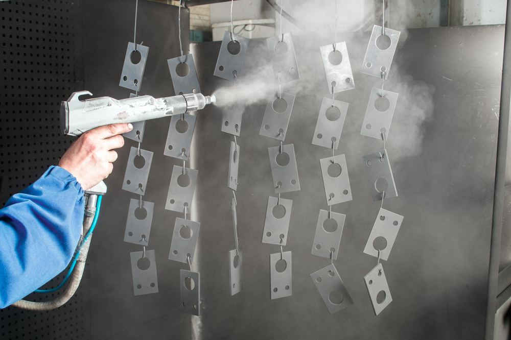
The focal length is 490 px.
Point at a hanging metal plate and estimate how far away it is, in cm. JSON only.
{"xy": [379, 55], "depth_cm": 113.7}
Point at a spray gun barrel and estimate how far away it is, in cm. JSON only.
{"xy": [123, 109], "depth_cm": 109.7}
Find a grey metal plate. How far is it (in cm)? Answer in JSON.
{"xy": [384, 231], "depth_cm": 120.6}
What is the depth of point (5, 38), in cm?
125.9
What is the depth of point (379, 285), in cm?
119.4
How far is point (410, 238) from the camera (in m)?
1.361
